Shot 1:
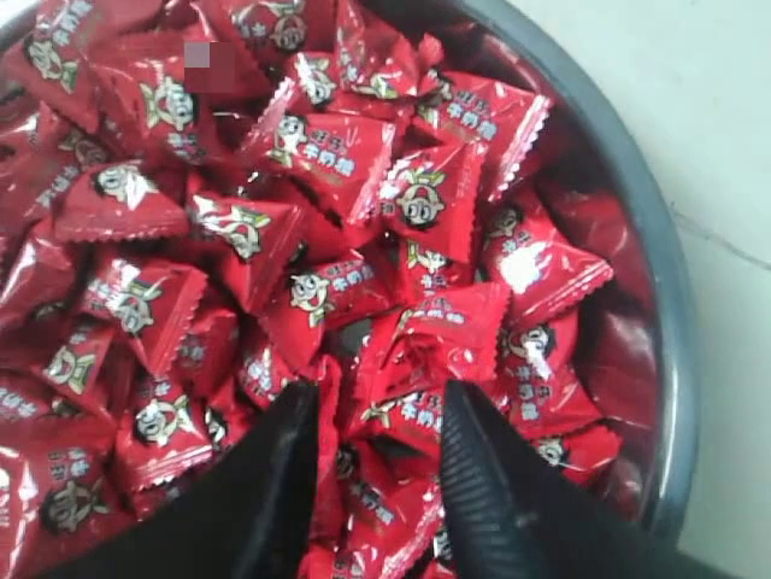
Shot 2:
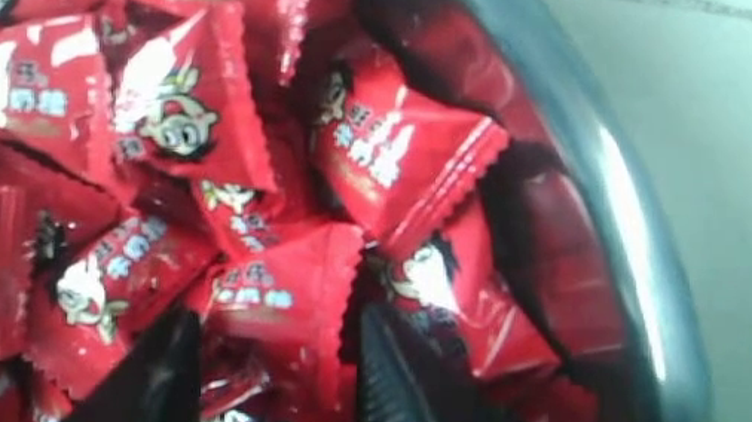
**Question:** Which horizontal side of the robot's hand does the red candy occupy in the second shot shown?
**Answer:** left

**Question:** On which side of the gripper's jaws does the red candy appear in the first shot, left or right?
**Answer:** right

